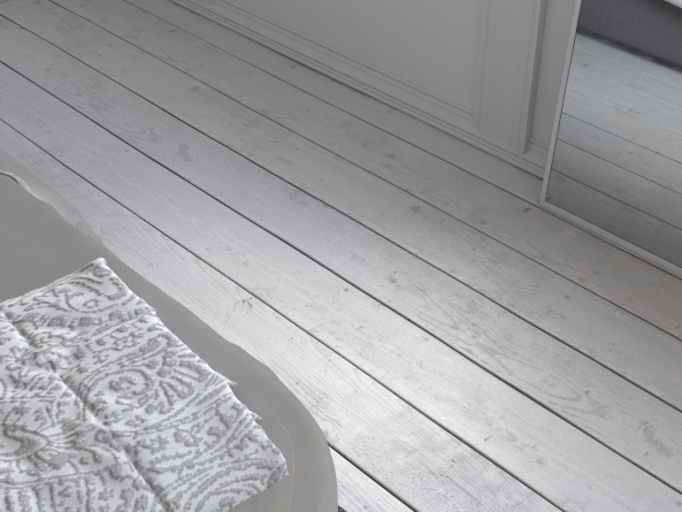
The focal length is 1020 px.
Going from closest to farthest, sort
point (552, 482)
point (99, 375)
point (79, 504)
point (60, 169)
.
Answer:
point (79, 504), point (99, 375), point (552, 482), point (60, 169)

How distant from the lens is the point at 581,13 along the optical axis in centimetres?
213

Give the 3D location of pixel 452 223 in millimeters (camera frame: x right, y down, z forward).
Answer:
(257, -74, 2340)

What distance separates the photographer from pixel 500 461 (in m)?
1.76

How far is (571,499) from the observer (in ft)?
5.54

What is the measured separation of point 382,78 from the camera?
9.24 feet

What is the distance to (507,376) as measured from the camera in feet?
6.33

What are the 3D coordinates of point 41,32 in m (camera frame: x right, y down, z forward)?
(-0.92, -0.69, 3.19)

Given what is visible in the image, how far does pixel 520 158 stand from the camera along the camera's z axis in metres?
2.54

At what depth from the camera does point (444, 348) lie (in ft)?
6.55

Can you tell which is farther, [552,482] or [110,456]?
[552,482]

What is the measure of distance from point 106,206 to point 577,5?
3.80ft

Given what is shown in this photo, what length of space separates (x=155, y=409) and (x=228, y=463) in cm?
10

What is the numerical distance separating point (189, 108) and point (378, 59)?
535 millimetres

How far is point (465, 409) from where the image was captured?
1862 millimetres

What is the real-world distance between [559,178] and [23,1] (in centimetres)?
197

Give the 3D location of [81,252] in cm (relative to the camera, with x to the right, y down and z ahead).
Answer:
(-35, 0, 137)

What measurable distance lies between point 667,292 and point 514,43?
0.70 m

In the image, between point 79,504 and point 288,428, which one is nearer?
point 79,504

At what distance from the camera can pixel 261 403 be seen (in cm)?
114

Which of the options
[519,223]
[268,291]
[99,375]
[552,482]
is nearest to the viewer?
[99,375]

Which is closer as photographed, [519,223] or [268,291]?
[268,291]

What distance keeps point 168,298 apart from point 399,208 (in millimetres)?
1149
